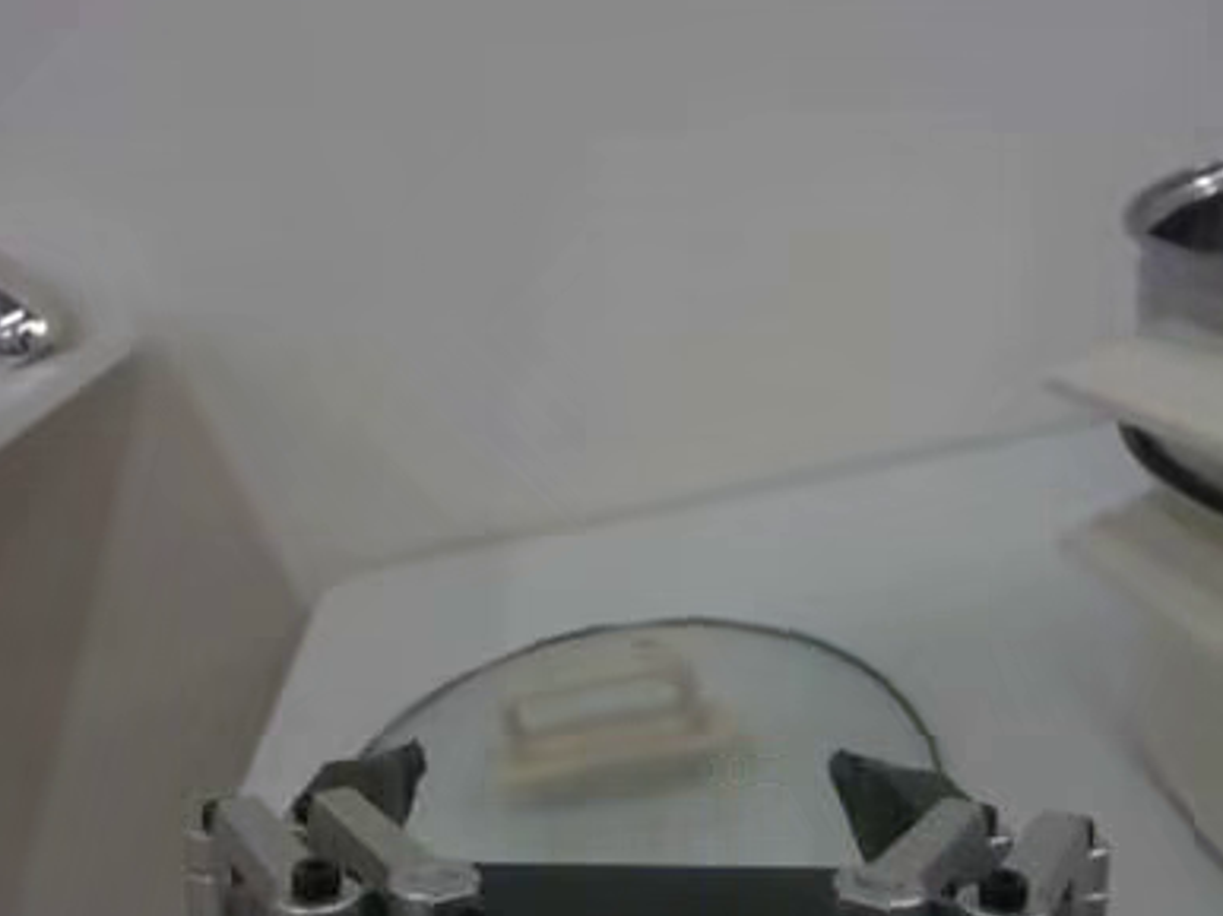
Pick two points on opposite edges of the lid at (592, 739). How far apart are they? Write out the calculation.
Real span ≈ 27.7 cm
Opposite edges: (378, 736), (933, 746)
Apparent span = √((933 − 378)² + (746 − 736)²) = 555 px
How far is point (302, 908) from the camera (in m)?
0.145
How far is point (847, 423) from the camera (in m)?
0.722
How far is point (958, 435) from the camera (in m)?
0.730
